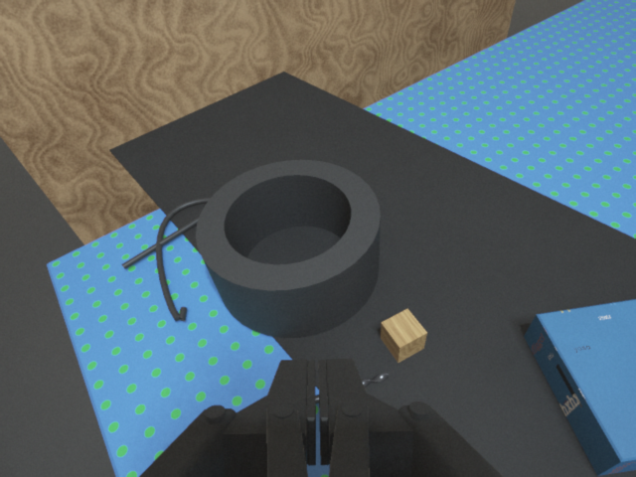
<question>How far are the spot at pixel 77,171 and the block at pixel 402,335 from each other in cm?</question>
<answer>53.9</answer>
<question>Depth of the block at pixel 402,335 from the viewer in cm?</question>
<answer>21.1</answer>
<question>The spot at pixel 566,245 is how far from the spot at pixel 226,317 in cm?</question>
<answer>22.7</answer>
